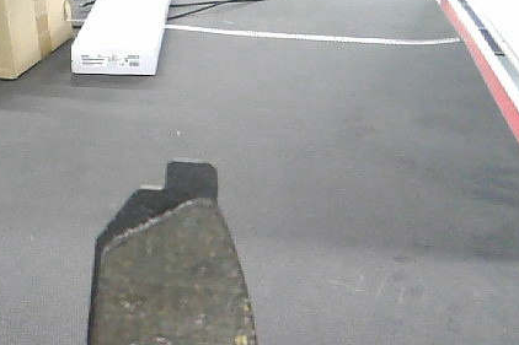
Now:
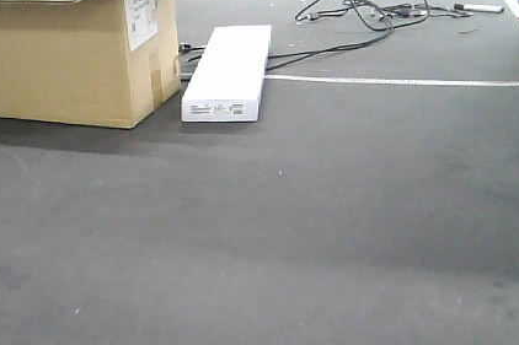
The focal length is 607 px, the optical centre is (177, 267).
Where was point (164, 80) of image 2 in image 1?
[52, 26]
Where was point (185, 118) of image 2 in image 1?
[75, 69]
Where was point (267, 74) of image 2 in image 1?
[168, 24]
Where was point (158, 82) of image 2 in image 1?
[44, 28]
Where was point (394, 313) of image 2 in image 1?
[293, 294]
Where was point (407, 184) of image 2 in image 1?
[311, 148]
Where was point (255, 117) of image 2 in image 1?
[153, 70]
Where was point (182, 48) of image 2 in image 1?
out of view
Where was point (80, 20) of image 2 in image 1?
out of view
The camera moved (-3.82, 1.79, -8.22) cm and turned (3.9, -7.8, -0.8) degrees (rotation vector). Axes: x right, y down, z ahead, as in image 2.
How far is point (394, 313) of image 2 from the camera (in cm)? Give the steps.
Same point in image 1: (293, 294)
Lens distortion: small
With the camera's turn undone = (293, 294) rotated by (-3.9, 7.8, 0.8) degrees = (382, 340)
Disparity in y = 340 - 313 = 27 px
Pixels from centre = 340 - 267 = 73 px
Depth = (focal length * move down - pixels from centre * move ahead) / disparity = (607 * 1.79 - 73 * (-8.22)) / 27 = (1086.53 - (-600.06)) / 27 = 1686.59 / 27 = 62.5 cm
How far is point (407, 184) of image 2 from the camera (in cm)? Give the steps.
Same point in image 1: (311, 148)
Lens distortion: small
With the camera's turn undone = (311, 148) rotated by (-3.9, 7.8, 0.8) degrees = (400, 189)
Disparity in x = 400 - 407 = -7 px, too small to triangulate
Depth by eye ≈ 86.5 cm
